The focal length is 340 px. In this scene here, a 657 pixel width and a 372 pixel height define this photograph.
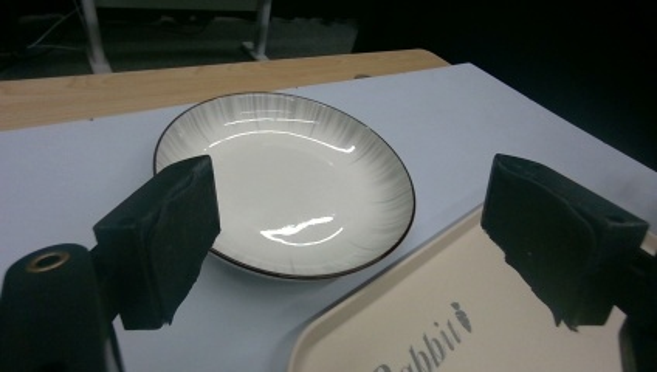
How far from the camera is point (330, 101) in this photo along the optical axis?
37.7cm

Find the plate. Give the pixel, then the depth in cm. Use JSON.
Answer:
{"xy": [296, 186], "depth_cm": 26.3}

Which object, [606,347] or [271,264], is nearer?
[271,264]

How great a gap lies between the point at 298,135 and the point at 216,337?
7.10 inches

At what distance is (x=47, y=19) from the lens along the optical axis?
1528 mm

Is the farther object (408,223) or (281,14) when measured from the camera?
(281,14)

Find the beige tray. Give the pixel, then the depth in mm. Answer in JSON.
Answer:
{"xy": [403, 326], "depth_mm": 200}

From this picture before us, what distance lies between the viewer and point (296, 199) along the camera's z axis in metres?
0.253

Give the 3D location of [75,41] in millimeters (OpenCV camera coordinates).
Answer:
(-1128, -646, 1489)

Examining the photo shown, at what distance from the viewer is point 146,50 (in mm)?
1527

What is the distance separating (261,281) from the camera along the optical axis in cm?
19.8

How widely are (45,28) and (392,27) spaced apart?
1.518 m

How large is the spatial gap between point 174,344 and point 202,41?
1876 millimetres

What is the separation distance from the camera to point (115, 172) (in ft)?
0.742

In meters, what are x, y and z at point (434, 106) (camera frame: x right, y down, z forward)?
(0.143, -0.105, 0.444)

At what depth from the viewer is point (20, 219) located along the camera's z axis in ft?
0.607

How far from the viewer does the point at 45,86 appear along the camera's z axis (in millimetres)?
300

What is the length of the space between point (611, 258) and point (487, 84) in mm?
570

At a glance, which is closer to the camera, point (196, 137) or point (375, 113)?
point (196, 137)
